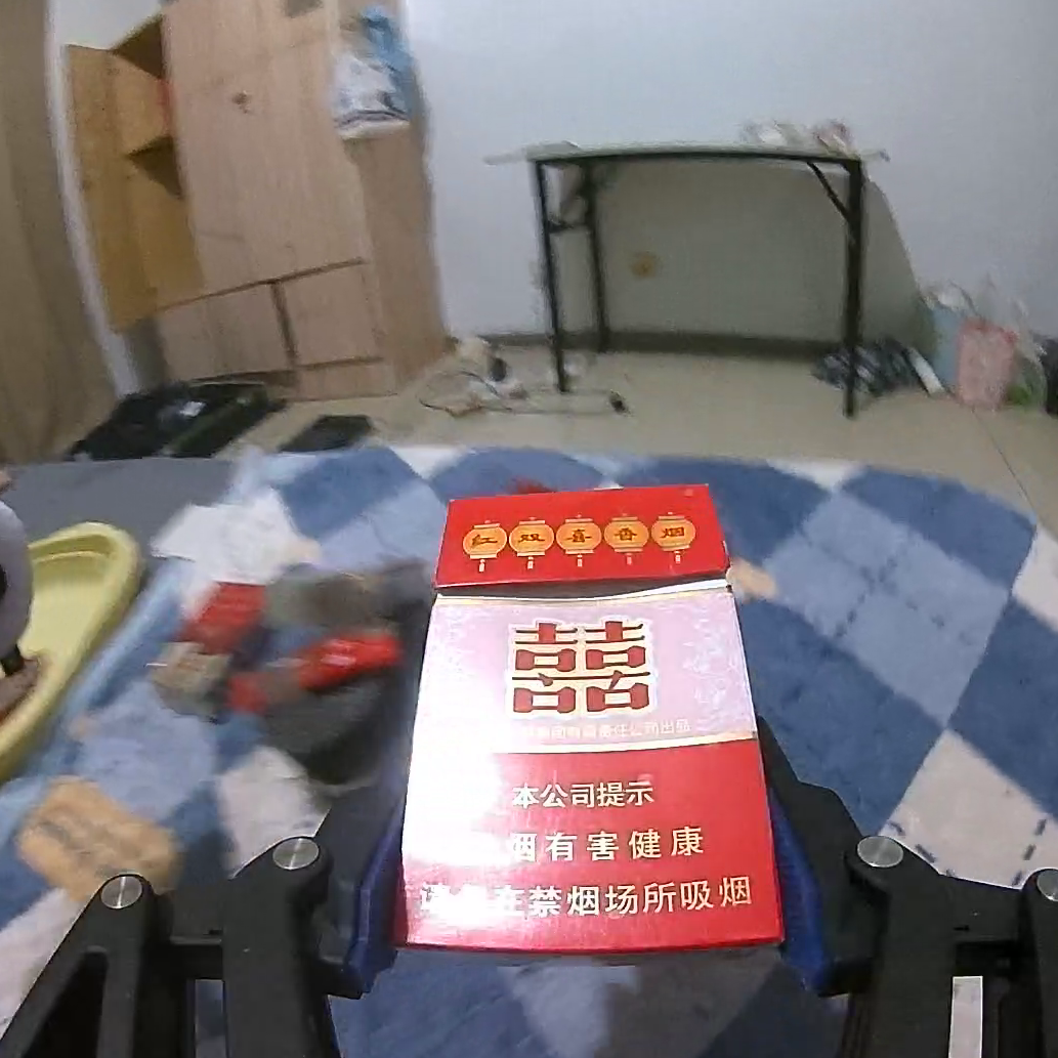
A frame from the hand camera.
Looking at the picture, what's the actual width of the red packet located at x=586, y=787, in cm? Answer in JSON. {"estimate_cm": 5.5}
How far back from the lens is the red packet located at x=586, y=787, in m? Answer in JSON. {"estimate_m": 0.090}
